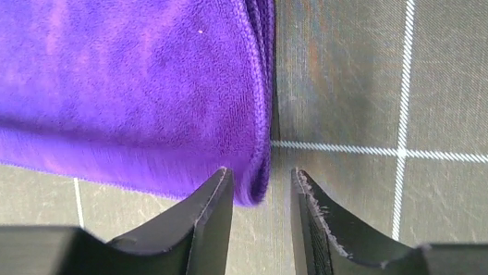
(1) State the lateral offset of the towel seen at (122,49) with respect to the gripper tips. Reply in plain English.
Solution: The left/right displacement of the towel seen at (122,49) relative to the tool tip is 0.075 meters to the left.
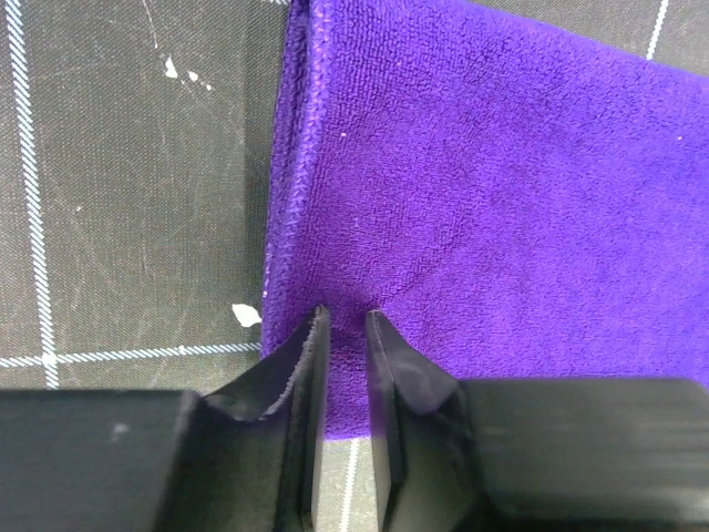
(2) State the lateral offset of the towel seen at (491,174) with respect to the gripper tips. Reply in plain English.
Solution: The left/right displacement of the towel seen at (491,174) relative to the tool tip is 0.049 meters to the right.
